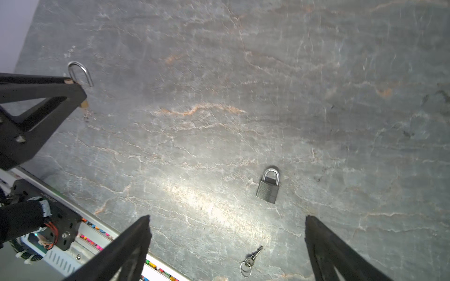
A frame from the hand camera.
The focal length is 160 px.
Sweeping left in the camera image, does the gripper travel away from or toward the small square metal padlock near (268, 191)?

Away from.

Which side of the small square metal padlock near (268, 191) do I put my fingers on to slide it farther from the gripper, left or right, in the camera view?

Left.

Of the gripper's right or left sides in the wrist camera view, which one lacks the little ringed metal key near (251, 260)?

Left.

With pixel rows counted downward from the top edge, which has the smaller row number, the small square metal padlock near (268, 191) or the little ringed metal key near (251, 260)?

The small square metal padlock.

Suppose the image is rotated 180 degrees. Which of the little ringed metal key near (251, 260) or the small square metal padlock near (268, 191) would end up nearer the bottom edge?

The small square metal padlock.

